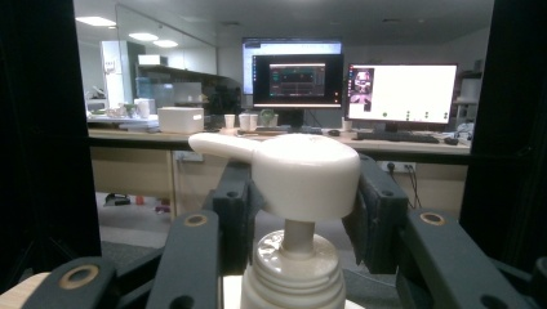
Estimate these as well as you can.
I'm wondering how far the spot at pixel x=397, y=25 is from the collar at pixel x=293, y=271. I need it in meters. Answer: ~4.740 meters
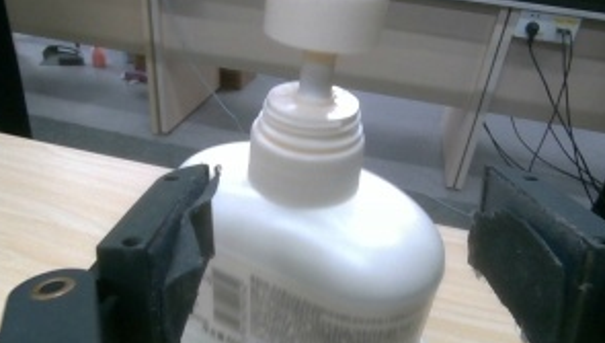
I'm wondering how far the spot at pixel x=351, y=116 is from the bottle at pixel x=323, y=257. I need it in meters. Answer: ~0.042 meters
